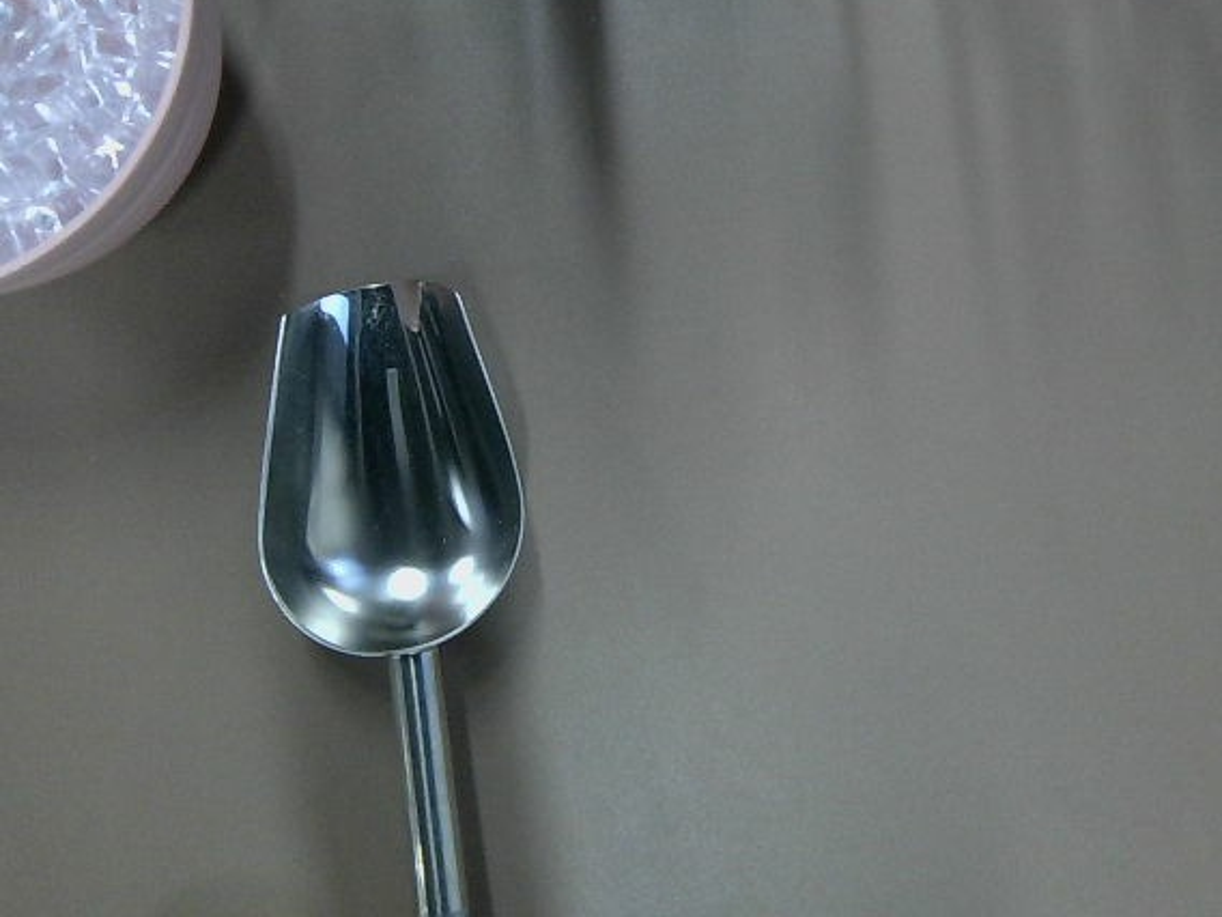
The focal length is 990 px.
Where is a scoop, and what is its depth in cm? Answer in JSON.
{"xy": [390, 513], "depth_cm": 38.4}
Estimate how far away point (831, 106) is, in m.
0.426
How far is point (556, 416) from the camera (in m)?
0.415
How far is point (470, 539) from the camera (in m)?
0.386
